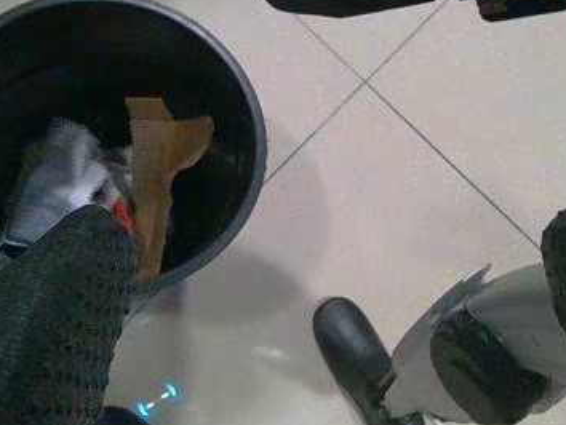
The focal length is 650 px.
Report the depth value at point (544, 368). No need to be exact.
39cm
Identify whichever of point (352, 294) and point (131, 250) lies farther from the camera.
point (352, 294)
Compared with point (61, 139), is point (435, 381) farther from the camera? Answer yes or no.
no
Guess how far point (211, 40) is from the lens. No need to be exact.
54cm
What is the distance between point (435, 381) and point (131, 250), measured point to point? No need to be exact.
42cm
